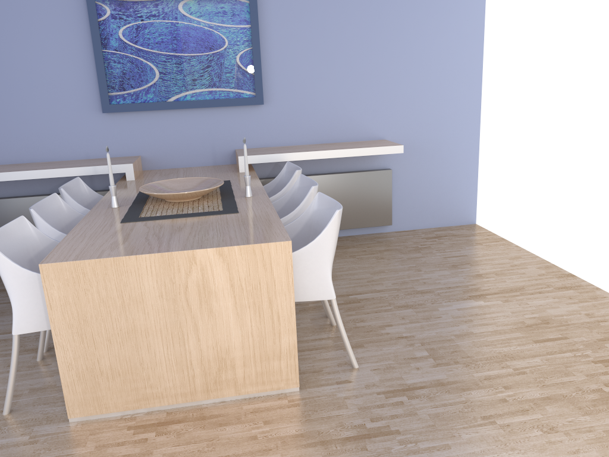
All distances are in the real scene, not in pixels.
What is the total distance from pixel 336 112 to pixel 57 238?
8.27 ft

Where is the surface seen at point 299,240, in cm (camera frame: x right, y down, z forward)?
(-3, 7, 286)

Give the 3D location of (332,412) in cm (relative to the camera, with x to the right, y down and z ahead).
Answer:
(12, 78, 225)

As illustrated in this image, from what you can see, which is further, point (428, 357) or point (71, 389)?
point (428, 357)

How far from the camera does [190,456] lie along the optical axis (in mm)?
2015

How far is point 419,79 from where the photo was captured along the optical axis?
4503 millimetres

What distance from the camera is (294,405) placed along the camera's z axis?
90.7 inches

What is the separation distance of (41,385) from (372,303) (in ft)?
6.19

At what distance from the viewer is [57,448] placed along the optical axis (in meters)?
2.10

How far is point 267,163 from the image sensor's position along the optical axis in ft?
14.7

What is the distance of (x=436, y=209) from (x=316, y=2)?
2.07m

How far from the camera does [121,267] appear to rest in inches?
83.6

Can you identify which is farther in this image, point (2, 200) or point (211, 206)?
point (2, 200)

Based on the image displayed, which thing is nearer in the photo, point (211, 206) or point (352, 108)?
point (211, 206)

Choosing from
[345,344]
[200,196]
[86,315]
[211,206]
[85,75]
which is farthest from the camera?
[85,75]

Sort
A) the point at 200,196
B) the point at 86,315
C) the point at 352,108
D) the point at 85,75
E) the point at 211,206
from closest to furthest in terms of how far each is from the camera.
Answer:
the point at 86,315, the point at 211,206, the point at 200,196, the point at 85,75, the point at 352,108

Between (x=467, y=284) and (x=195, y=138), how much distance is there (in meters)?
2.40

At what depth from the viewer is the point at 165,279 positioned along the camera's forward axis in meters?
2.17

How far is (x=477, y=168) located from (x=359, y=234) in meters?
1.24

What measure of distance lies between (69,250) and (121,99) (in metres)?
2.19

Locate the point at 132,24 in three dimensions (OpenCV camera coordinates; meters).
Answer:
(-1.29, -1.53, 3.96)

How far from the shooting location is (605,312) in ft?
9.96

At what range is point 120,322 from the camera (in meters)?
2.18
